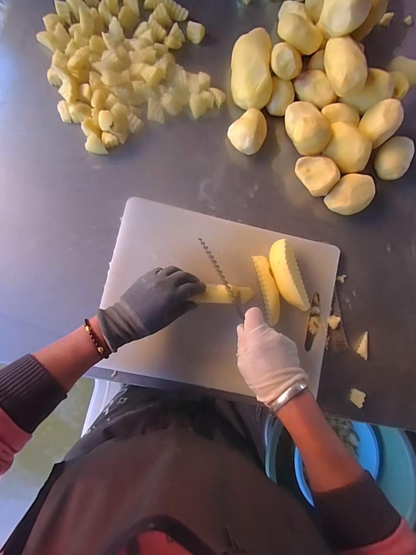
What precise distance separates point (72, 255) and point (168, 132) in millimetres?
275

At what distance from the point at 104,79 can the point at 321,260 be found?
478mm

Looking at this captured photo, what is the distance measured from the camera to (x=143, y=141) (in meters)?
0.472

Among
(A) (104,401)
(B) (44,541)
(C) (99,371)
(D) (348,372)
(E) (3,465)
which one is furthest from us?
(A) (104,401)

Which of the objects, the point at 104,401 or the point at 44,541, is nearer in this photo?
the point at 44,541

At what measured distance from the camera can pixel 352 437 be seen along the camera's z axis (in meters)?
0.838

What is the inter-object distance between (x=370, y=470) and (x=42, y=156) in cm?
115.4

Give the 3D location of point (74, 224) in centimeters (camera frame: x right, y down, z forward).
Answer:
(-21.9, -8.7, 43.2)

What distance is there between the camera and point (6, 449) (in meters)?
0.267

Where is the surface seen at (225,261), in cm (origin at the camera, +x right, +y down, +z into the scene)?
(3.0, -2.8, 44.6)

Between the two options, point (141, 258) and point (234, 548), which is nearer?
point (234, 548)

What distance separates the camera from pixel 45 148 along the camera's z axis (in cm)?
44.5

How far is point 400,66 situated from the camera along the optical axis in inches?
20.04

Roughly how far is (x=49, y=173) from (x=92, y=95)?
147 millimetres

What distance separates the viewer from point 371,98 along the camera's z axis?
18.36 inches

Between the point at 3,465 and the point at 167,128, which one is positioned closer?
the point at 3,465

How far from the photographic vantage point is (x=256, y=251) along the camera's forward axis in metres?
0.454

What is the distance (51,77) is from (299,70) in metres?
0.433

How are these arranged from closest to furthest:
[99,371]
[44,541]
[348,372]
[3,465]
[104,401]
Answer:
[44,541]
[3,465]
[99,371]
[348,372]
[104,401]

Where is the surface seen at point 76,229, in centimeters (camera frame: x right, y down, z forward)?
(-21.4, -7.9, 43.1)

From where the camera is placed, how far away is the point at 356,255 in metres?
0.486

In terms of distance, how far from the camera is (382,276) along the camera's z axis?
491mm

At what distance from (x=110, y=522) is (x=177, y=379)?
0.874 ft
